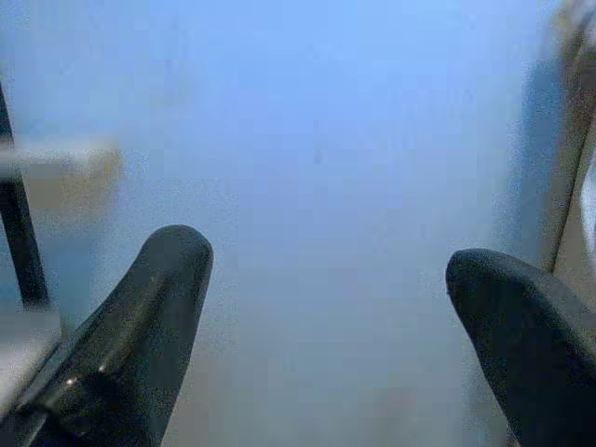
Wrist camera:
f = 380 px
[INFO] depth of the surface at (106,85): 40 cm
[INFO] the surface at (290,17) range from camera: 41 cm
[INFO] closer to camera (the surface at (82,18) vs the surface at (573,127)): the surface at (82,18)
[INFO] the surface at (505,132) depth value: 50 cm
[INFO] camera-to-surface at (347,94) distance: 45 cm
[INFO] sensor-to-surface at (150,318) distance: 6 cm
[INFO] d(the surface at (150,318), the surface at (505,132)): 54 cm
